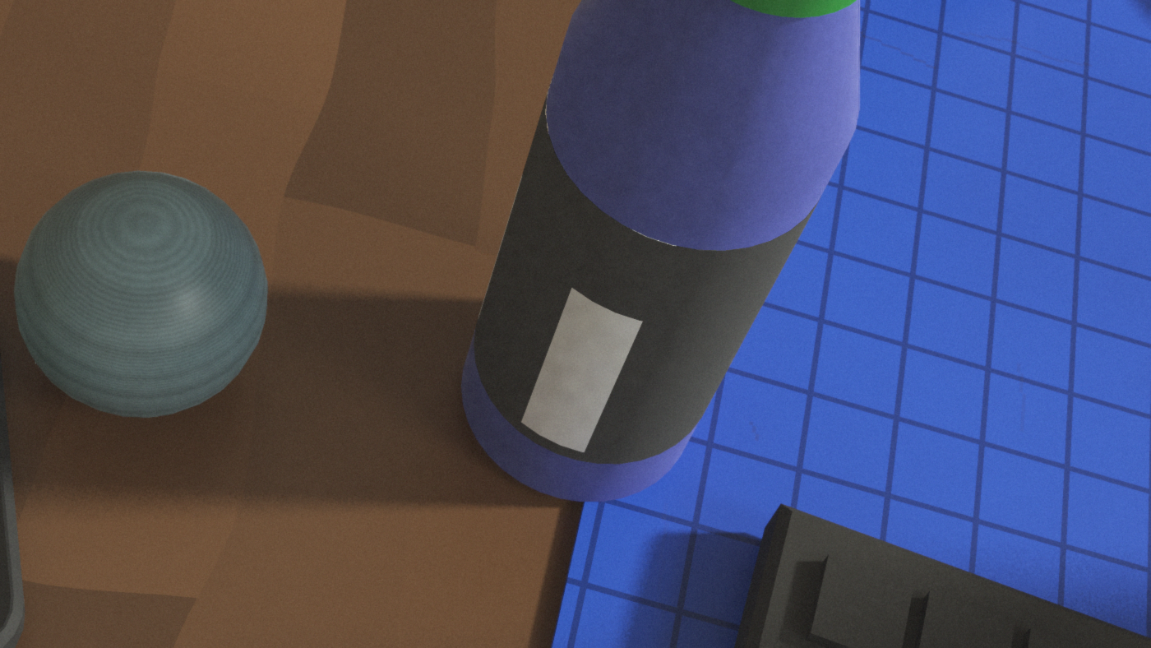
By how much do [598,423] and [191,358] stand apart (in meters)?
0.069

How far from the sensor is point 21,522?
31.2 centimetres

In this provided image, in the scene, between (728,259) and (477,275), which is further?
(477,275)

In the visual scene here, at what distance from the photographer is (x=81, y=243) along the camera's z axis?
0.975 ft

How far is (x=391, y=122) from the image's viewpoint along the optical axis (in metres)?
0.376

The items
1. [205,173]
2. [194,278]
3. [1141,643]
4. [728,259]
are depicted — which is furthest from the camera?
[205,173]

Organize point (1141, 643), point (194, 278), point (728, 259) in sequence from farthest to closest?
point (1141, 643), point (194, 278), point (728, 259)

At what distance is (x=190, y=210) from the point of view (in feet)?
0.997

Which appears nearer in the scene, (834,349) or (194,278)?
(194,278)

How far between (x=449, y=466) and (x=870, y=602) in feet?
0.263

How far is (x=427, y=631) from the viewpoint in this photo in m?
0.317

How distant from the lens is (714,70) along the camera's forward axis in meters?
0.244

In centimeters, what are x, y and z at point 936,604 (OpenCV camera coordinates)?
(6.3, 4.9, 31.9)

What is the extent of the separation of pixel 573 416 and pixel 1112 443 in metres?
0.123

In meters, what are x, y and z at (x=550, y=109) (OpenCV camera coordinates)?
(-0.004, -0.032, 0.272)

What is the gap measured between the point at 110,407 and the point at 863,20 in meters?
0.200

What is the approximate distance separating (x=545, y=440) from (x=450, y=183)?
0.074 m

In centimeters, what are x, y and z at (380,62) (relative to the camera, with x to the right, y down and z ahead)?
(-4.1, -5.5, 38.4)

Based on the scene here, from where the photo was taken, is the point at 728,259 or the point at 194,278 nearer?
the point at 728,259

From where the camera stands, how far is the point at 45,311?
0.980ft

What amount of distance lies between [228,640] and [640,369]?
0.277 feet

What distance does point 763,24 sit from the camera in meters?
0.240

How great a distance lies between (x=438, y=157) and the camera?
0.373 meters
